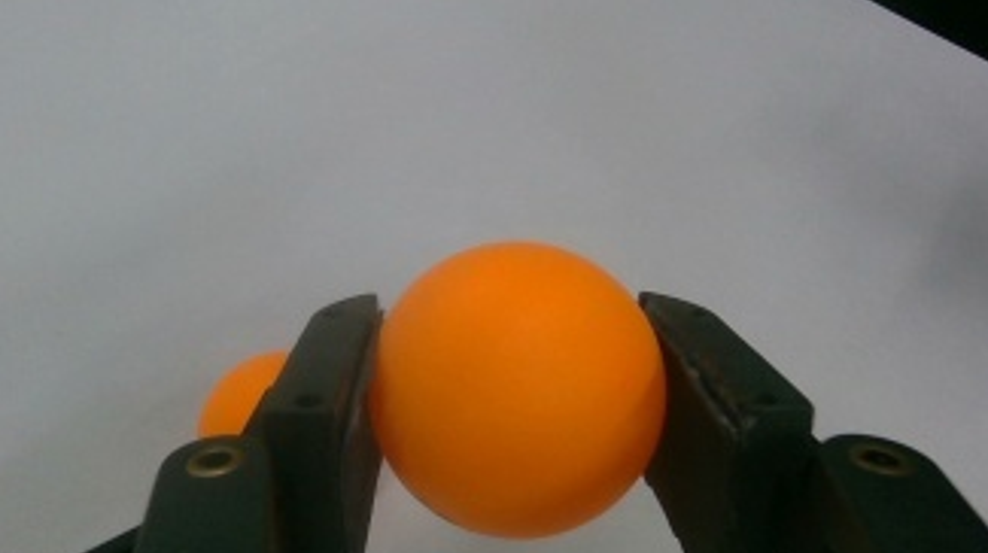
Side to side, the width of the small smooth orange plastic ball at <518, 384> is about 34 millimetres.
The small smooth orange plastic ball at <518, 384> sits 69 millimetres from the camera.
